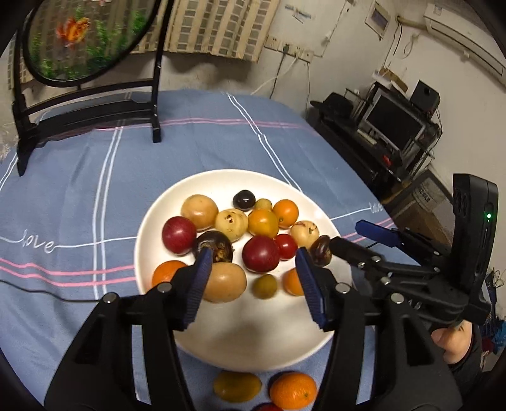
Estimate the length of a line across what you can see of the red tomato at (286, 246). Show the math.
Real size ≈ 3.2 cm
Edge pixels: (282, 233), (290, 258)
Size in pixels = sqrt((290 - 282)^2 + (258 - 233)^2) = 26 px
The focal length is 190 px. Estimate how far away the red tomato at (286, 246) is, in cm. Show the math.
Distance = focal length * real size / size in pixels = 190 * 3.2 / 26 = 23.4 cm
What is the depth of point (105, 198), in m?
0.216
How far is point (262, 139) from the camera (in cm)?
40.3
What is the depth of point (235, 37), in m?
0.645
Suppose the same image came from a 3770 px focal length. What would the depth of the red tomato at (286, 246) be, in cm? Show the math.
Distance = focal length * real size / size in pixels = 3770 * 3.2 / 26 = 464.0 cm
